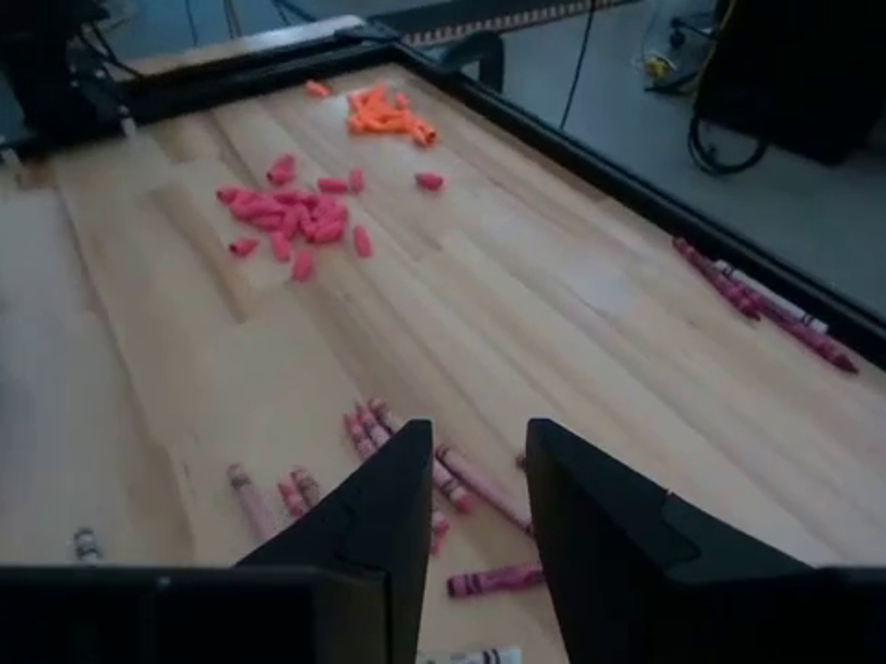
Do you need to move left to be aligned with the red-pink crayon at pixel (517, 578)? no
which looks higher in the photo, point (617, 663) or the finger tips the finger tips
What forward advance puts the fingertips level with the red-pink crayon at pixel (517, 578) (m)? 0.116 metres
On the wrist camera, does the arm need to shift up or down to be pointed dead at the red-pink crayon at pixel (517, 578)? down
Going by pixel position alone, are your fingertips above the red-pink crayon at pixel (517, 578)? yes
